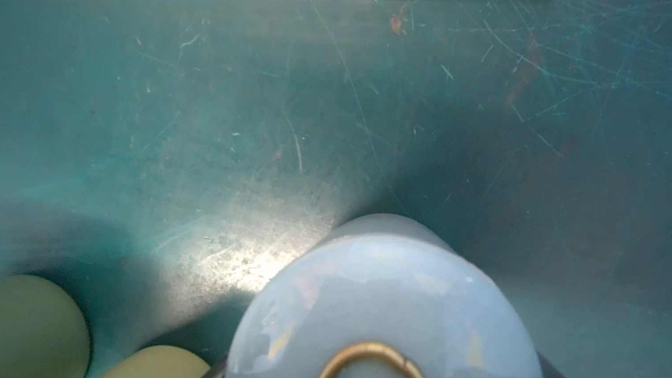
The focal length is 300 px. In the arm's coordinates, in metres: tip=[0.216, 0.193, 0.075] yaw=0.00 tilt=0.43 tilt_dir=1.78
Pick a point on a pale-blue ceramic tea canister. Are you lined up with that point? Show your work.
Pale-blue ceramic tea canister: pixel (379, 309)
Going straight down, the gripper lands at: (368, 375)
Offset right in the image ≈ 0.005 m
Offset up in the image ≈ 0.029 m
Image right, in the arm's axes = (cos(yaw), sin(yaw)) = (cos(0.00), sin(0.00)) = (1.000, 0.000)
Image up, in the arm's axes = (-sin(yaw), cos(yaw)) = (0.000, 1.000)
Move = offset right * image right + offset up * image up = 0.005 * (1.000, 0.000) + 0.029 * (0.000, 1.000) = (0.005, 0.029) m
Goal = tip + move = (0.216, 0.193) + (0.005, 0.029) = (0.221, 0.222) m
Distance to move = sqrt(0.005^2 + 0.029^2) = 0.029 m
Lined up (within 0.02 m)? 0.029 >= 0.02, so no
